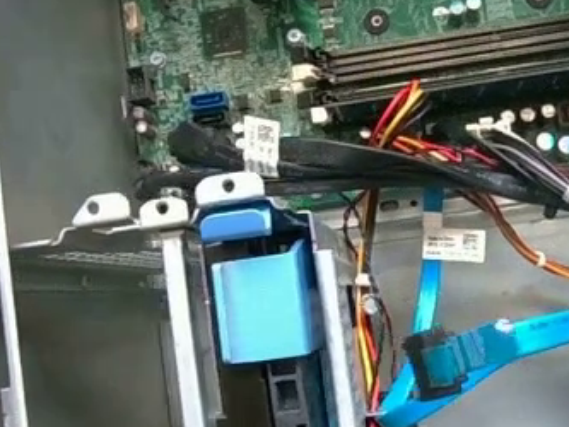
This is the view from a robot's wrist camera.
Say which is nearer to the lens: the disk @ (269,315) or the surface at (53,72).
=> The disk @ (269,315), by the look of it.
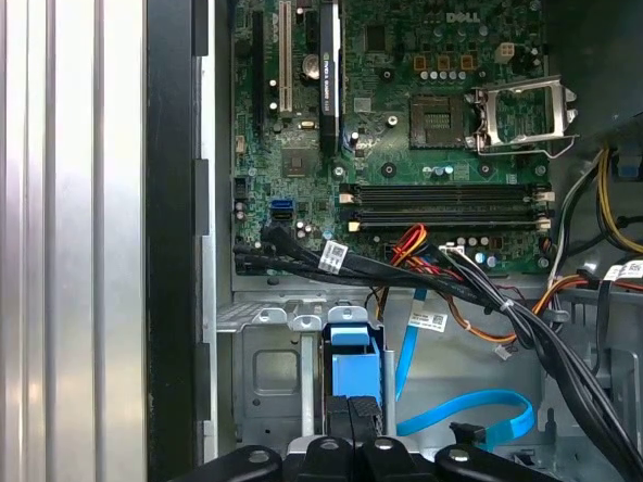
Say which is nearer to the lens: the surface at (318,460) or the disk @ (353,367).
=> The surface at (318,460), by the look of it.
